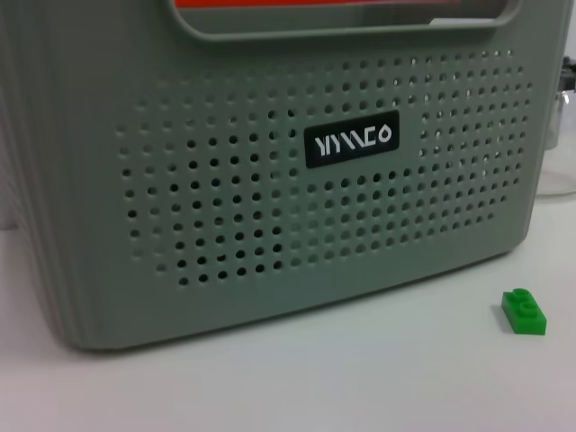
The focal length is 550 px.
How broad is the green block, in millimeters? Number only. 18
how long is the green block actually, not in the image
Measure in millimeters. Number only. 29
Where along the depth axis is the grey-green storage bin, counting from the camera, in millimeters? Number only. 269
